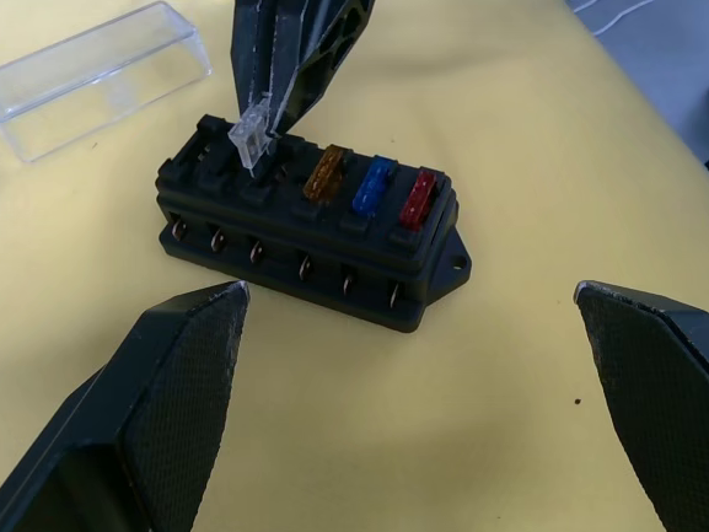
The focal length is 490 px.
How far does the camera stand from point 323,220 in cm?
14.9

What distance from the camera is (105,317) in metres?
0.164

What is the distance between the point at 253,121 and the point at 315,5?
0.035 m

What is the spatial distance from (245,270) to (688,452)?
13.0 cm

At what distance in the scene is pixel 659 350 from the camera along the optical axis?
7.4 centimetres

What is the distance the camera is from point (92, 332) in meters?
0.161

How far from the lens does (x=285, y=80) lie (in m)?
0.128

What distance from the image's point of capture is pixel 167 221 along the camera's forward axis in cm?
17.2

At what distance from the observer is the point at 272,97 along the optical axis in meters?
0.132

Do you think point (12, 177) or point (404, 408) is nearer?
point (404, 408)

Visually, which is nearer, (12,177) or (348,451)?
(348,451)

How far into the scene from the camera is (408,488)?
129mm

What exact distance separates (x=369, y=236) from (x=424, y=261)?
0.058 ft

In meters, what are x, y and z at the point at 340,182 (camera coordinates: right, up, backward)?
(-0.004, 0.027, -0.157)

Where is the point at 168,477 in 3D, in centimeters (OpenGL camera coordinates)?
(-2.5, -2.8, -6.7)

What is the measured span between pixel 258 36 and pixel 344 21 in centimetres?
2.4

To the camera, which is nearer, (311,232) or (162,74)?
(311,232)

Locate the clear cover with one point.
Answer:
[90, 79]
